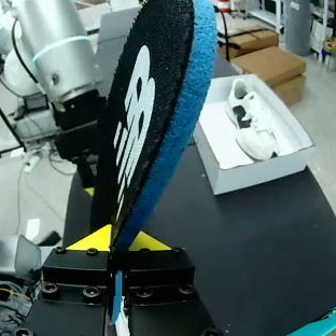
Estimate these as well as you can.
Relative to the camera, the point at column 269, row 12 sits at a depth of 151 in.
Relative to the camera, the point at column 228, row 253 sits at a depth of 19 in.
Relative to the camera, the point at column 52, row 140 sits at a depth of 75 in.
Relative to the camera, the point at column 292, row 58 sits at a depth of 71 in.
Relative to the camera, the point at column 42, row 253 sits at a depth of 44 in.
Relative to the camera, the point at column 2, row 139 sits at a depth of 80 in.
